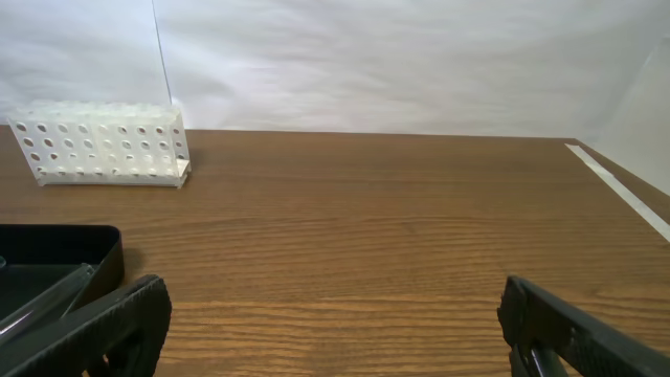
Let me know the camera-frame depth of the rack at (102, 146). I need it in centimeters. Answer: 41.4 centimeters.
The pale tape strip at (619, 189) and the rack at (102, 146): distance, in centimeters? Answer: 73.1 centimeters.
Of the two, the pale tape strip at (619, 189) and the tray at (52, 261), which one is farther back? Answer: The pale tape strip.
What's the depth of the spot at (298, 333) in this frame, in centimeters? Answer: 27.8 centimeters.
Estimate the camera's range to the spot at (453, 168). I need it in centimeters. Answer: 54.6 centimeters.
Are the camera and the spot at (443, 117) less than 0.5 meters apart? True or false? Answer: False.
